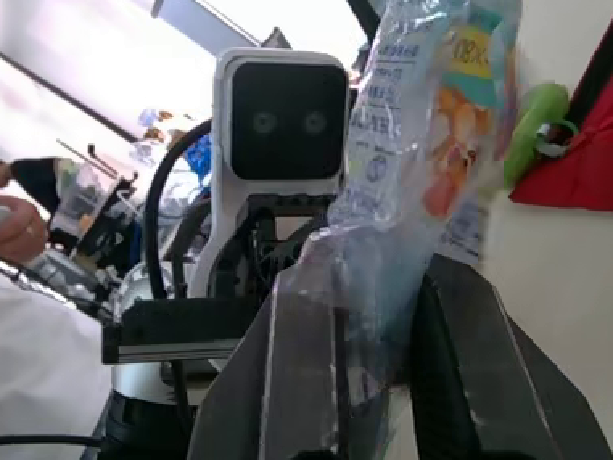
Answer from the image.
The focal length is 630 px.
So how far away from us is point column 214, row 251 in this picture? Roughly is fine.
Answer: Approx. 9 inches.
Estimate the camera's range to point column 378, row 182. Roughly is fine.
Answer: Approx. 3 inches.
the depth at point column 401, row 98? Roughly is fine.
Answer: Approx. 3 inches.
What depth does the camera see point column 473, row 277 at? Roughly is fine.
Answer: Approx. 3 inches.
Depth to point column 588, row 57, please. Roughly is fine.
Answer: Approx. 16 inches.
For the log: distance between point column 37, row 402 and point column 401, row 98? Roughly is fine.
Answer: Approx. 26 inches.
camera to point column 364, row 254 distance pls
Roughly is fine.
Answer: Approx. 3 inches.
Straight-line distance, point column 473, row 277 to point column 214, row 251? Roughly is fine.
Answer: Approx. 6 inches.
